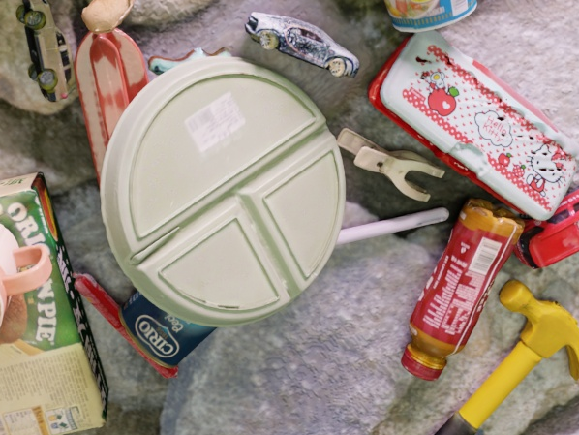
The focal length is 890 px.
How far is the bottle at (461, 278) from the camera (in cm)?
83.2
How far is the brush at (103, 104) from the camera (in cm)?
74.7
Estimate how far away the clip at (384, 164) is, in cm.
80.0
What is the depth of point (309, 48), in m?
0.736
